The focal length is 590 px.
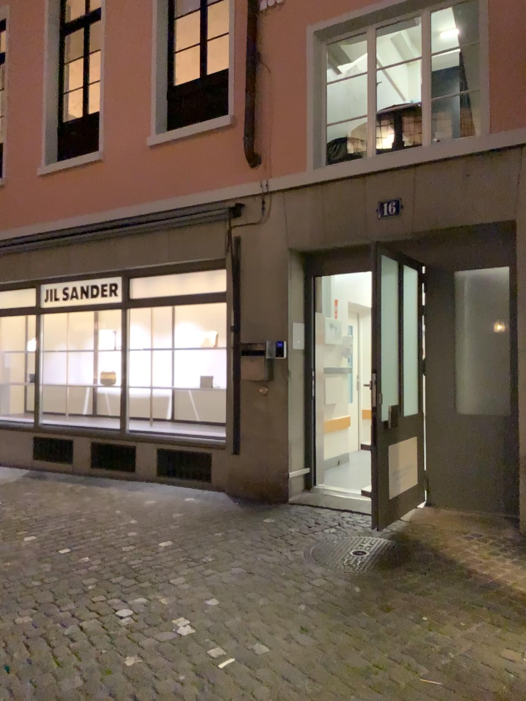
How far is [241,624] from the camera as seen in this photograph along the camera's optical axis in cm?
300

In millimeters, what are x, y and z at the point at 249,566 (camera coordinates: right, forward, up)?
(-81, 3783, -1449)

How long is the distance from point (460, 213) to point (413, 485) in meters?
2.24

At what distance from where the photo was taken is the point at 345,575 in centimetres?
362

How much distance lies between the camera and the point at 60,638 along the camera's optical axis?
289 centimetres

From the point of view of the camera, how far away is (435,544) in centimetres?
416

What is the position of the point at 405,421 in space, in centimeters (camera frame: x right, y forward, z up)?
(112, 458, -62)

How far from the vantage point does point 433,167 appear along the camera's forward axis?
16.0 ft

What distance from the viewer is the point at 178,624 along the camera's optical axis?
3004 mm

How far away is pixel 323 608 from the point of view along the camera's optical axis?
316 cm

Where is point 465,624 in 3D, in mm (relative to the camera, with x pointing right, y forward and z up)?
(1019, 2926, -1408)

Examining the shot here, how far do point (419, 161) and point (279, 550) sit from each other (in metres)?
3.31

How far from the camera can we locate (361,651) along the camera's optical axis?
8.84ft

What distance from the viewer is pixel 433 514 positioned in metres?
4.94

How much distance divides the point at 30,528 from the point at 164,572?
1.60 metres
